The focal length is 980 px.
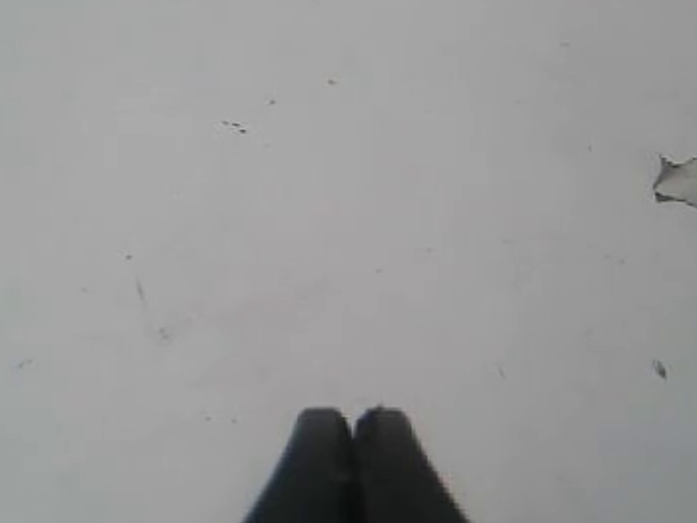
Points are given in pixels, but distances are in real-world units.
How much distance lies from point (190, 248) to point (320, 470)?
18.8 cm

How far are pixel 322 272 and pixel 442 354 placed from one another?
0.137 feet

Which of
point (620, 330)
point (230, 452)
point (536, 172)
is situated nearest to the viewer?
point (230, 452)

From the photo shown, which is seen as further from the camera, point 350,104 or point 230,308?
point 350,104

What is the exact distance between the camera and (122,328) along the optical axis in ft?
0.863

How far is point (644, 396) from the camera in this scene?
251mm

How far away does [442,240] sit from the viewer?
283 mm

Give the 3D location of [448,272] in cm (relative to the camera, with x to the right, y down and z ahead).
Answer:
(2.8, 0.3, 27.5)

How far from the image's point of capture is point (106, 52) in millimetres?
334

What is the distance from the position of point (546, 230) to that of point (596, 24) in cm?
9.9

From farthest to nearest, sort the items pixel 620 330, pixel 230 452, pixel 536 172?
pixel 536 172 → pixel 620 330 → pixel 230 452

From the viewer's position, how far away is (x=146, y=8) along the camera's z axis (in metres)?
0.348

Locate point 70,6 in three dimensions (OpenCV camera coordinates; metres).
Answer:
(-0.100, -0.091, 0.349)

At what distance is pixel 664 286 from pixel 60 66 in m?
0.205

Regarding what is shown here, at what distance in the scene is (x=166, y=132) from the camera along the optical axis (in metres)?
0.309

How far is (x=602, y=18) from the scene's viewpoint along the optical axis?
34.6 cm

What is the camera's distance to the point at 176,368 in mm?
255

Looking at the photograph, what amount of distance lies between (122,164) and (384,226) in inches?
3.29

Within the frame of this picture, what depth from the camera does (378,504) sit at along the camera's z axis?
0.305 ft

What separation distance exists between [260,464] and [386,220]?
0.084 m

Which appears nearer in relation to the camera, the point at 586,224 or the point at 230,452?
the point at 230,452

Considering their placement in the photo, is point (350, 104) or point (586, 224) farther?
point (350, 104)

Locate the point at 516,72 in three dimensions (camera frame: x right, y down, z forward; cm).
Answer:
(5.6, -6.4, 32.8)
